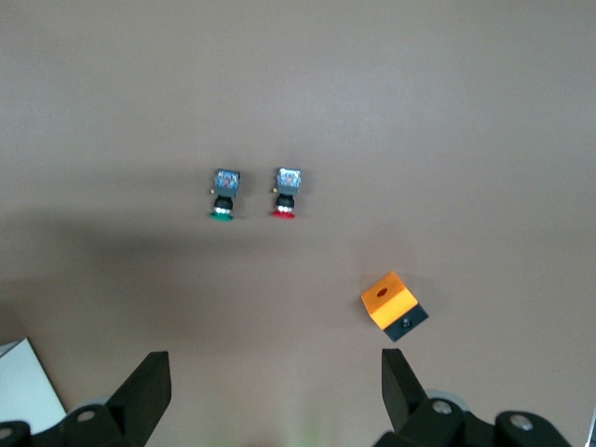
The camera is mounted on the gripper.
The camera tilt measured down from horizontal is 76 degrees.
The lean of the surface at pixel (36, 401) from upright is 2 degrees.
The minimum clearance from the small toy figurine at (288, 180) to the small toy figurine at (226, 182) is 6 cm.
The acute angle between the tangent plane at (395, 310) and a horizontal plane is 5 degrees.
